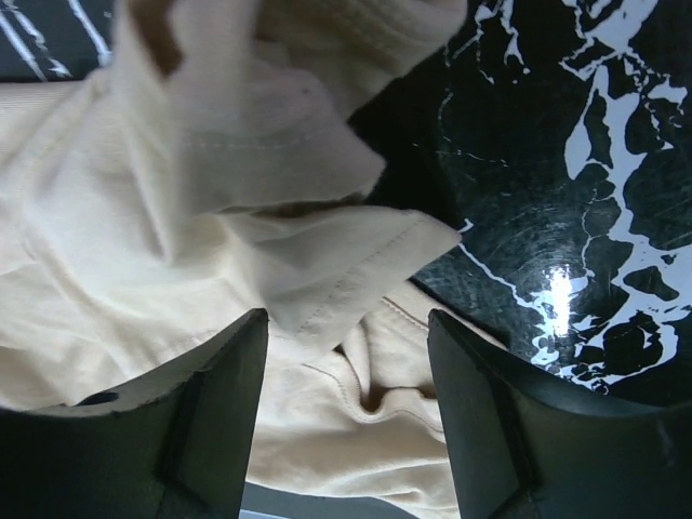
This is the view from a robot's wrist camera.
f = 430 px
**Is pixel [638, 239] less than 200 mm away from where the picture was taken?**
Yes

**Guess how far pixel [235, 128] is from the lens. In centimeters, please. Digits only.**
8.5

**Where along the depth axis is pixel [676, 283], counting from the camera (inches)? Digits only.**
5.3

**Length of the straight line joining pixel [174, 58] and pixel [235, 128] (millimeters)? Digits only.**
16

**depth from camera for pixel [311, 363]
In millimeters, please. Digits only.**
205

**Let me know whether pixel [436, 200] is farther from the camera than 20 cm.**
No

